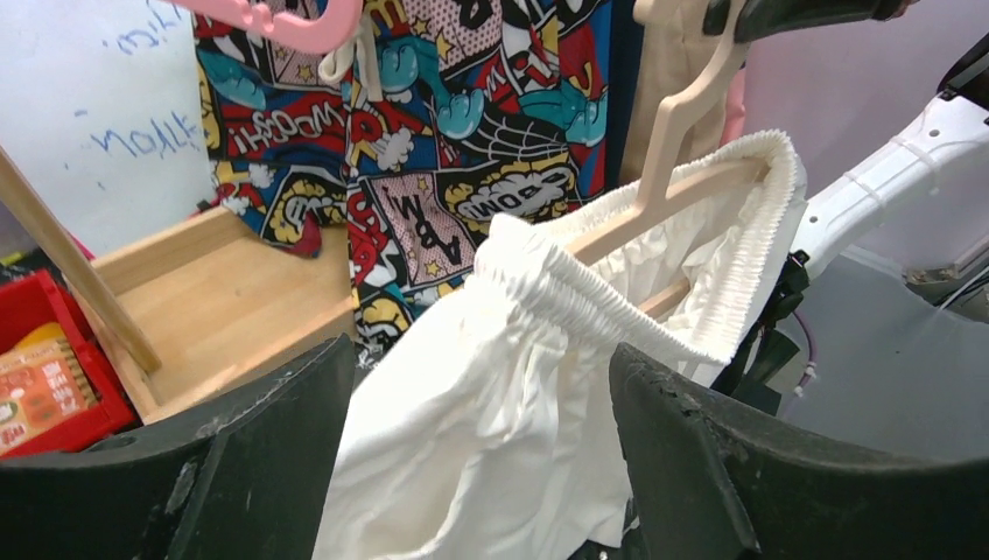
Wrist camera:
- Along the viewing direction, how far away is the comic-print garment at (475, 145)?
Options: 48.9 cm | 24.0 cm
- 48.9 cm
- Exercise: find the lateral displacement from the fingertips to the comic-print garment at (475, 145).
- 0.8 cm left.
